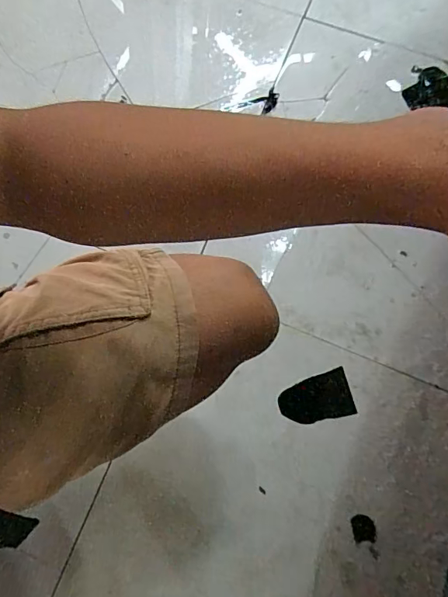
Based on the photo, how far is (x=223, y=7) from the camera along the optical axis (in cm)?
83.5

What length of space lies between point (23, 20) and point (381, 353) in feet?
2.92

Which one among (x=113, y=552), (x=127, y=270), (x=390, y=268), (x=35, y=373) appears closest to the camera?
(x=35, y=373)

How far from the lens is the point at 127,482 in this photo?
633 millimetres

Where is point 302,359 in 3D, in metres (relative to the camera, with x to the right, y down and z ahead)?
(0.113, 0.091, 0.692)

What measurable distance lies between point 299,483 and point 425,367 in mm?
255

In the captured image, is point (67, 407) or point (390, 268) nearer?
point (67, 407)

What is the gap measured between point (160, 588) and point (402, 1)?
1.10 meters

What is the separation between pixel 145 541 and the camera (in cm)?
61.1

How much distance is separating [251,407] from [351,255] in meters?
0.29

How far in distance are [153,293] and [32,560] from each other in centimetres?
45.7

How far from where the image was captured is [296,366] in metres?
0.69

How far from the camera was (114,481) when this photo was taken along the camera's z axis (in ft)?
2.07

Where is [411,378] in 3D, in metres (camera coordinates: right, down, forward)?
(0.270, 0.115, 0.702)

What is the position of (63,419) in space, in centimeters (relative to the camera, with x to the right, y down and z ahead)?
(-13.0, 9.7, 34.7)

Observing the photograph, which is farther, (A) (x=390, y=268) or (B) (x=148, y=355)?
(A) (x=390, y=268)

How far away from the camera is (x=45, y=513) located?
604mm

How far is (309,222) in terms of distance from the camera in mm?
186

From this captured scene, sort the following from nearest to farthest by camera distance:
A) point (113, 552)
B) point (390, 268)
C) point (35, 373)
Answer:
point (35, 373) < point (113, 552) < point (390, 268)

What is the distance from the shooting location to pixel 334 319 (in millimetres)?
713

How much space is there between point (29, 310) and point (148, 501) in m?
0.40

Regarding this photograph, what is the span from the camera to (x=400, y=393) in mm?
693

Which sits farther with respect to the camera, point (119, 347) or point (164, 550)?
point (164, 550)
